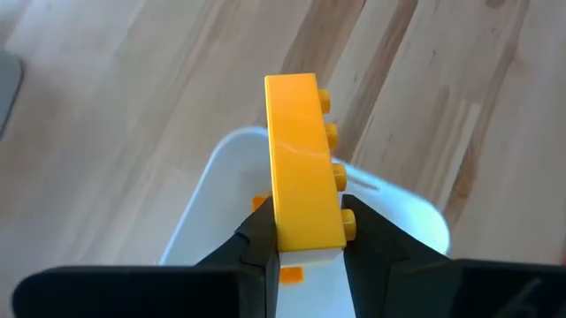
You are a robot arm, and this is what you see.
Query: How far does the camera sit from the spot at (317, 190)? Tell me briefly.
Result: Approximately 87 millimetres.
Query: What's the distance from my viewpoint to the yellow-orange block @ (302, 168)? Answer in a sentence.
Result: That's 90 millimetres.
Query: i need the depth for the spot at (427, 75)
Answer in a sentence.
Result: Its depth is about 254 millimetres.
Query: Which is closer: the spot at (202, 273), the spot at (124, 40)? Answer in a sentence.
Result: The spot at (202, 273) is in front.
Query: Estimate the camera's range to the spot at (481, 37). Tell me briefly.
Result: Somewhere near 260 millimetres.
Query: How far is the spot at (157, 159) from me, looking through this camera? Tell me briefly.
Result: Roughly 237 millimetres.
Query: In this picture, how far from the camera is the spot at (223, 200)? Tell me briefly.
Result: 235 millimetres.
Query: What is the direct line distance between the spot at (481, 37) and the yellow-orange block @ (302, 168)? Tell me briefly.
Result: 270 millimetres
